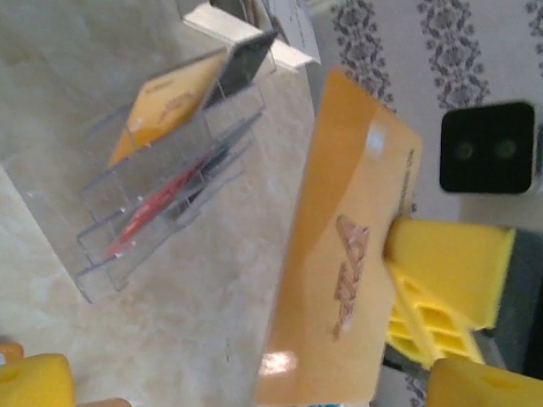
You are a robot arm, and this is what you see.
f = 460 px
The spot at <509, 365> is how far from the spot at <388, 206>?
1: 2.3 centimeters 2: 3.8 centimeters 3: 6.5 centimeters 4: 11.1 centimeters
3
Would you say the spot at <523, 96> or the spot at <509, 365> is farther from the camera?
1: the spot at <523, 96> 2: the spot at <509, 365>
1
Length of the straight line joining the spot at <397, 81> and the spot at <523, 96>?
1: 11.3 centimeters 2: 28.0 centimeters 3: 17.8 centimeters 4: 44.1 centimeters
3
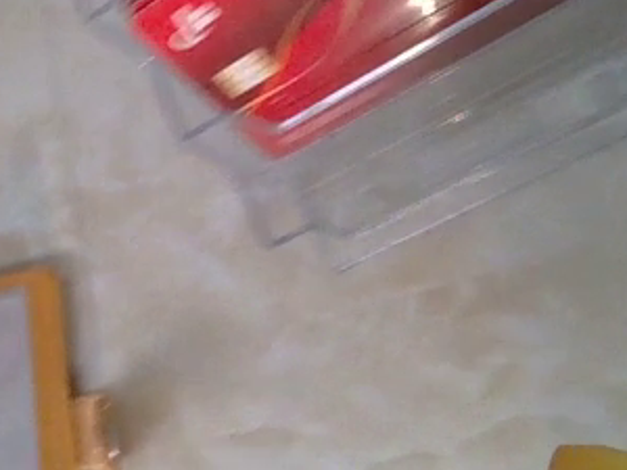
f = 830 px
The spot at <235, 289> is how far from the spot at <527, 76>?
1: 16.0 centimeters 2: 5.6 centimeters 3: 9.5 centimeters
3
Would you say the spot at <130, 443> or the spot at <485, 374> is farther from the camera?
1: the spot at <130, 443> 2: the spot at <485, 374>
1
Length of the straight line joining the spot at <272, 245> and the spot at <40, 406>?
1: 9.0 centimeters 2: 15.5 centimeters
1
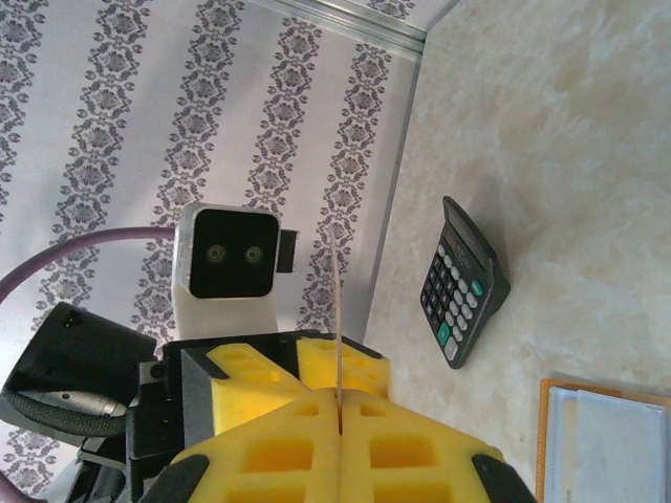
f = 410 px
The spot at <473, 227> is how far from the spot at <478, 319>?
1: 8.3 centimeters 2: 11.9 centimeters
1
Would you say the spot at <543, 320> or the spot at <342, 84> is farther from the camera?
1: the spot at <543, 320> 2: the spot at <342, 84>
2
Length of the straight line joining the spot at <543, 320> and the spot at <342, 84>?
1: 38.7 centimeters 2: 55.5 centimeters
2
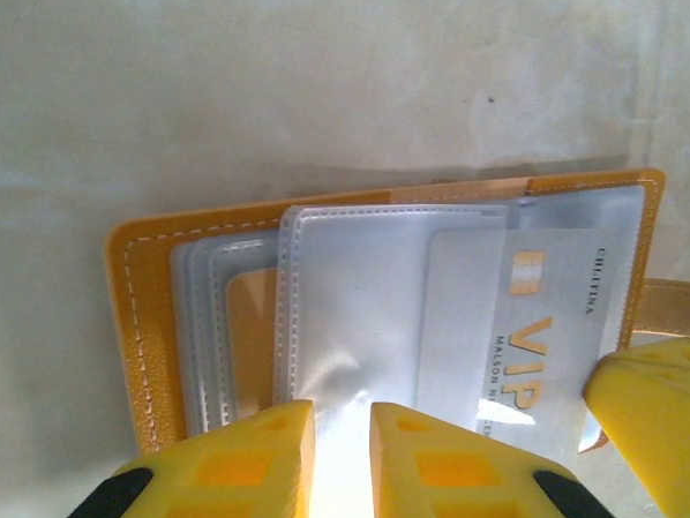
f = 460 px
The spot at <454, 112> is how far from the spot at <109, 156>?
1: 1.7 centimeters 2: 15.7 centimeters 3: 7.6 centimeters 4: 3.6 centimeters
3
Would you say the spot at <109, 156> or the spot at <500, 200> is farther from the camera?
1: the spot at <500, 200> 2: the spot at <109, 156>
1
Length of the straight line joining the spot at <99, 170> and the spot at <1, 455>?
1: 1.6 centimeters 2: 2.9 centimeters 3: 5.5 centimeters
3
